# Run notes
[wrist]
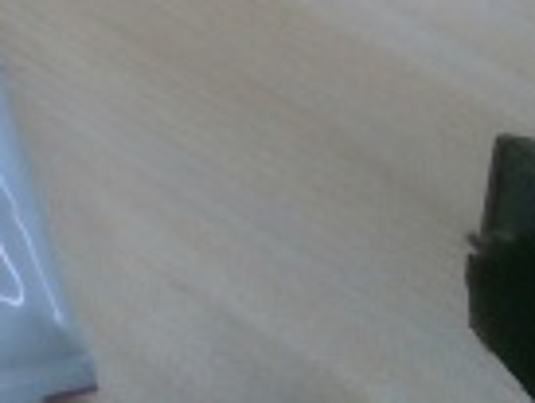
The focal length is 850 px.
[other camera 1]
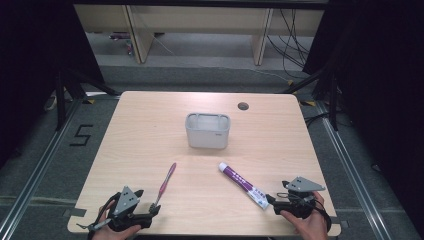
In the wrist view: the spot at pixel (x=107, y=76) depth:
16.3cm
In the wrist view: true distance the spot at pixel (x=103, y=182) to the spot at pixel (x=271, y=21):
5.0cm
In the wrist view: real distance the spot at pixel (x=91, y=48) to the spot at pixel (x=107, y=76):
0.7cm
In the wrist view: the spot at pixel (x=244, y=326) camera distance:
14.6cm
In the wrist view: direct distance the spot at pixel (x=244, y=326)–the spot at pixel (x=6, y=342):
4.0cm
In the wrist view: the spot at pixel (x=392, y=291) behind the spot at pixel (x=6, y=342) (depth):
2.5cm
